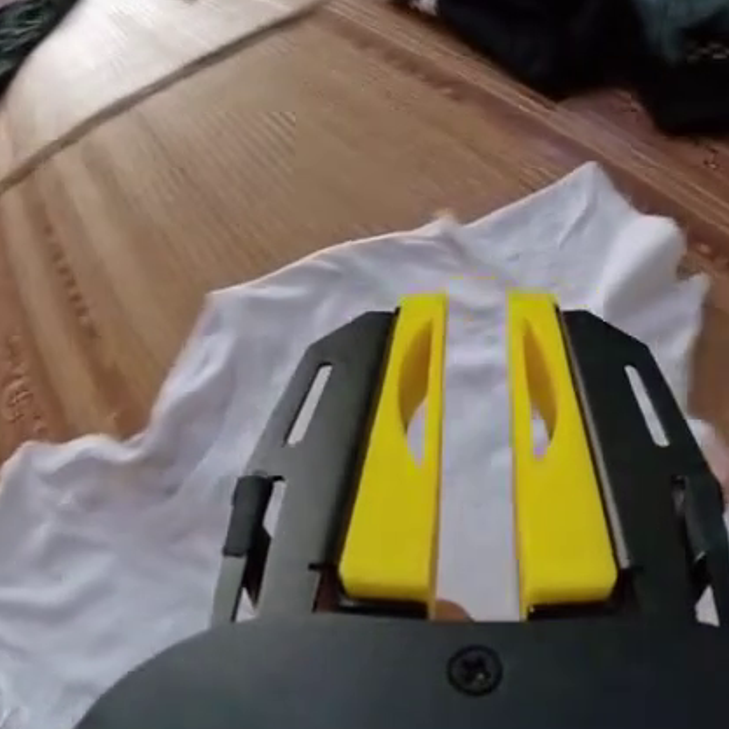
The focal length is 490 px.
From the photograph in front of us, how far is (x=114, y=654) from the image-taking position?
0.364m

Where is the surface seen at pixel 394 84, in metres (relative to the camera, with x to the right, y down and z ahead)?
(0.027, -0.368, 0.586)

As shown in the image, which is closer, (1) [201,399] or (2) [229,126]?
(1) [201,399]

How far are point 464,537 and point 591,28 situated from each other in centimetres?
57.5

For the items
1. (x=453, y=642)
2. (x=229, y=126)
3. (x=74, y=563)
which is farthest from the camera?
(x=229, y=126)

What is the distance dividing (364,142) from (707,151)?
0.427 m

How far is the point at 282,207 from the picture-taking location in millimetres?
526

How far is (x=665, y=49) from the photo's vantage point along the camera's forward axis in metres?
0.461

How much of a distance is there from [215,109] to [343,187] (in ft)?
0.889

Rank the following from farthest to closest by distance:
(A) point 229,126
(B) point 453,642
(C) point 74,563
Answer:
(A) point 229,126
(C) point 74,563
(B) point 453,642

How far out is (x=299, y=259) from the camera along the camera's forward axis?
0.490 metres

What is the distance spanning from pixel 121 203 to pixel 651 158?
0.655 m

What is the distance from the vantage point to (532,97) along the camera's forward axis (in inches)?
21.12

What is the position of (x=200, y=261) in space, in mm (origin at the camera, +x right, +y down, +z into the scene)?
(-178, -105, 511)

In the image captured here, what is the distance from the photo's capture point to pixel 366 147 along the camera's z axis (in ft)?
1.786

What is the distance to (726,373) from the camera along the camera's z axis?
36.1 centimetres

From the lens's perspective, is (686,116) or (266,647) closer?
(266,647)

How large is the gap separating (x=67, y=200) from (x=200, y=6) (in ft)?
1.688

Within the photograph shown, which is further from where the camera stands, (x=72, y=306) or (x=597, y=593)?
(x=72, y=306)

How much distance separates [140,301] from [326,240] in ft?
0.684

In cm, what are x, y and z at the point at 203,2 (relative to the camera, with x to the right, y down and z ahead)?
(-36.1, -69.2, 79.9)

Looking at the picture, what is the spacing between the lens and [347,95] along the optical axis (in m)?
0.593

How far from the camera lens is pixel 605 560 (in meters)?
0.063
